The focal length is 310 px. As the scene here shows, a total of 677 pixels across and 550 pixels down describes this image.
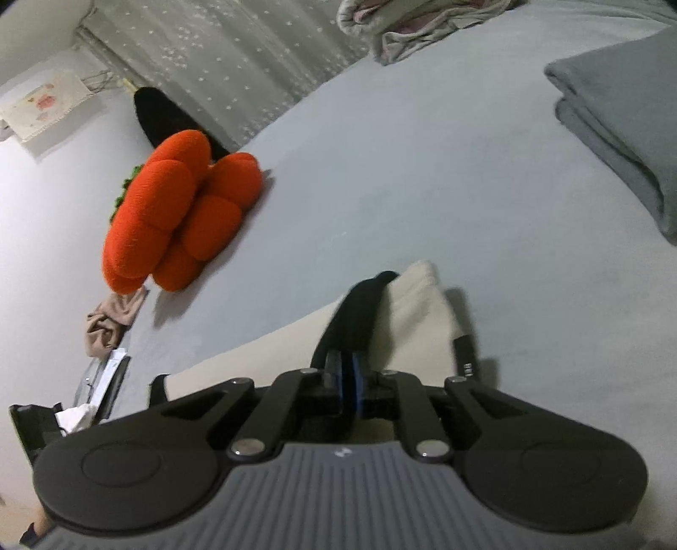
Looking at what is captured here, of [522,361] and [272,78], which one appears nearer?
[522,361]

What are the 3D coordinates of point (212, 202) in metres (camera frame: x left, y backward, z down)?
(0.241, -0.540, -0.151)

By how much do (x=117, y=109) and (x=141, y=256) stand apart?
266.0 cm

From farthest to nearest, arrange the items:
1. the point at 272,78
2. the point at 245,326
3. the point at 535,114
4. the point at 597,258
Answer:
the point at 272,78 → the point at 245,326 → the point at 535,114 → the point at 597,258

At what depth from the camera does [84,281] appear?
4.847ft

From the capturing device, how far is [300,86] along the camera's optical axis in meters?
2.040

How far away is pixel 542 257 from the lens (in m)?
0.156

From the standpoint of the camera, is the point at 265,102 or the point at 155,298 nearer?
the point at 155,298

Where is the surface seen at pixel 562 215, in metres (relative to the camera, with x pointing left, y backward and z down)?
(-0.139, -0.160, -0.043)

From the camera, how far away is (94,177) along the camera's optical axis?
5.542 ft

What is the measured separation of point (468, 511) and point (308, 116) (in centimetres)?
99.3

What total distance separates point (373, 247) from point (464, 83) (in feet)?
0.946

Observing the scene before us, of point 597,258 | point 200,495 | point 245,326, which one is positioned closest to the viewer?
point 200,495

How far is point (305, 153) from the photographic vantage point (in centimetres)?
59.4

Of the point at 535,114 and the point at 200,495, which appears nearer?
the point at 200,495

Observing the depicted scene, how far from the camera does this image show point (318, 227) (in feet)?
1.169

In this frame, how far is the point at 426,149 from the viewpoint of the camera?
1.001 ft

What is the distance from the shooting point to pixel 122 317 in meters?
0.805

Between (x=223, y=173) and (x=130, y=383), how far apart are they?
468 mm

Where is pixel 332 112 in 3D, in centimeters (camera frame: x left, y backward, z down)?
(2.2, -69.4, -41.8)

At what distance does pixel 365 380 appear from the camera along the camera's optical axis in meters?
0.101

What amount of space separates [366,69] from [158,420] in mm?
1073

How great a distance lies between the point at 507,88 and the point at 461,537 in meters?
0.389
